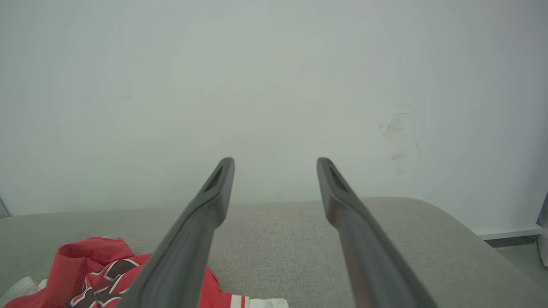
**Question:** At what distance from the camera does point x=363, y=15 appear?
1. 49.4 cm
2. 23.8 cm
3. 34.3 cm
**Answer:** 1

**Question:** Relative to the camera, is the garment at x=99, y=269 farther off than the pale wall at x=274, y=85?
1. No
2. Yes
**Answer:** 1

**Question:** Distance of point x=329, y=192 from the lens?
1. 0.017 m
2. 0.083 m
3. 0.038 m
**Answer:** 2

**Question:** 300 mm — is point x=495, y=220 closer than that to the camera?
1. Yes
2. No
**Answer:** 2

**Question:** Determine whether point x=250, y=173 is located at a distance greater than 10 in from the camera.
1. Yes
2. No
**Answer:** 1

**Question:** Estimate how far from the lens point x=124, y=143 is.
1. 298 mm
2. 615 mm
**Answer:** 2

